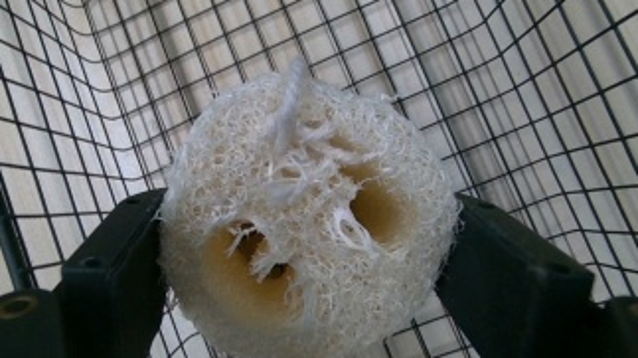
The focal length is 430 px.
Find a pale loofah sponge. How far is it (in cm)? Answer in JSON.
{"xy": [311, 204], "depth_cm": 7.9}
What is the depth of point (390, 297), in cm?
8.1
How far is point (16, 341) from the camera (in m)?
0.06
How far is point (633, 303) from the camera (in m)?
0.06
